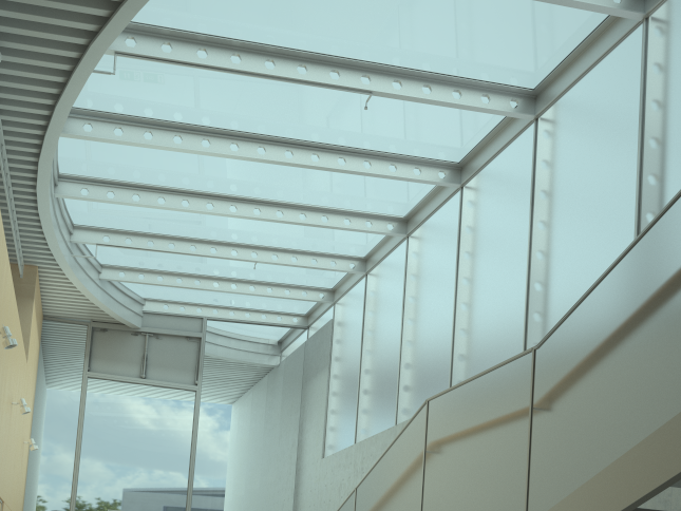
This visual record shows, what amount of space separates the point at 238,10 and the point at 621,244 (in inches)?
144

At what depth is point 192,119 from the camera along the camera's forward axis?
9.97m

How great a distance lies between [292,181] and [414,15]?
3556 mm

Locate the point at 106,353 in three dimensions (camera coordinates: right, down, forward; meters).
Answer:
(-4.13, 1.68, 15.92)

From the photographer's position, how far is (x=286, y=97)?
953cm

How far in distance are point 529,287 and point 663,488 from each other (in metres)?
5.13

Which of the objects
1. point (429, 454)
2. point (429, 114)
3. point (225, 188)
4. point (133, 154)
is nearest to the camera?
point (429, 454)

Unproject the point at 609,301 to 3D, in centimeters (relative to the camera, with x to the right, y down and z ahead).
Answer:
(129, 22, 444)

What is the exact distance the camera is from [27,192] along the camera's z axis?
10624 mm

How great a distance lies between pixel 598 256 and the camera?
7.71 metres

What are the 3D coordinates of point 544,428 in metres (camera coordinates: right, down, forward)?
(1.09, 0.90, 4.75)

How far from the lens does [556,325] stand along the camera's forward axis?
4.86m

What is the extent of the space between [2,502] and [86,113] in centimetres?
447

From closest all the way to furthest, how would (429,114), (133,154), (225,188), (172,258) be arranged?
1. (429,114)
2. (133,154)
3. (225,188)
4. (172,258)

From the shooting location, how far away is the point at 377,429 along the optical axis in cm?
1225

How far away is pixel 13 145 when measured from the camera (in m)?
9.41

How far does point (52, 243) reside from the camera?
11.9m

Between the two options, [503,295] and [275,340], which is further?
[275,340]

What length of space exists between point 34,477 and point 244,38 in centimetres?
936

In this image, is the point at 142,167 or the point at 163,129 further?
the point at 142,167

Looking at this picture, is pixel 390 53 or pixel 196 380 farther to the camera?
pixel 196 380

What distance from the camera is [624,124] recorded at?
7811 millimetres

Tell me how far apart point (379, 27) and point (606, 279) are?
447 centimetres
